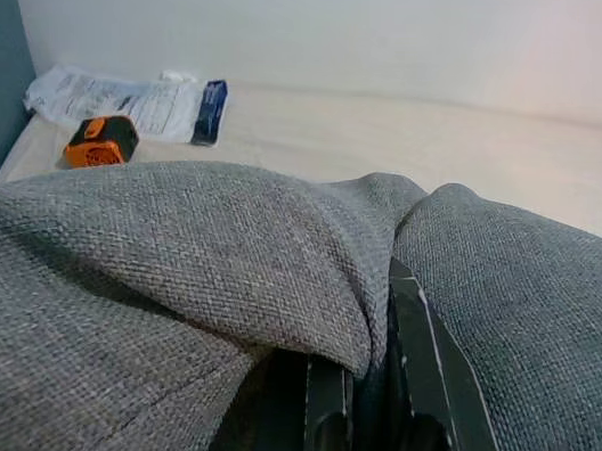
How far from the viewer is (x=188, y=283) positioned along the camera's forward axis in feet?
0.22

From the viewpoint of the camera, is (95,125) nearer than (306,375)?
No

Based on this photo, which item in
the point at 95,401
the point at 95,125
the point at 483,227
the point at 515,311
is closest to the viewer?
the point at 95,401

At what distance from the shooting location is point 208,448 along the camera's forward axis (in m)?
0.07

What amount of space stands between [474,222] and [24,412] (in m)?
0.10

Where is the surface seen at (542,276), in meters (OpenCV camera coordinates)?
(0.051, 0.011, 0.095)

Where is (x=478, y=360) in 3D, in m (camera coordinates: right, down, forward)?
(0.032, 0.024, 0.081)

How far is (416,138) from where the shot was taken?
2.698 feet

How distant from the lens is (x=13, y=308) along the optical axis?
65 mm

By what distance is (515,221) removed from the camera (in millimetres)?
116

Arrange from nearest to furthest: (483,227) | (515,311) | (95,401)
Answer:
(95,401) < (515,311) < (483,227)

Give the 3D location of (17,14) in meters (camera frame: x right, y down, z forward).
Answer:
(-0.431, -0.323, 0.724)

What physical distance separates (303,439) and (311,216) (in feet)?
0.11

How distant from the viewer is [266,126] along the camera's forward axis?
2.597ft

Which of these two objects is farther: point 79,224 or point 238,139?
point 238,139

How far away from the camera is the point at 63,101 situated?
29.59 inches

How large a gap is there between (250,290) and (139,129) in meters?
0.75

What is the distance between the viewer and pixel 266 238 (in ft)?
0.24

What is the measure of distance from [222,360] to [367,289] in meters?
0.03

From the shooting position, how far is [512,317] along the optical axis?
0.09m

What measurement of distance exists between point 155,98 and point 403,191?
2.502 feet

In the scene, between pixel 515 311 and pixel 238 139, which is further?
pixel 238 139

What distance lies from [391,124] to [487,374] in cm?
80.6
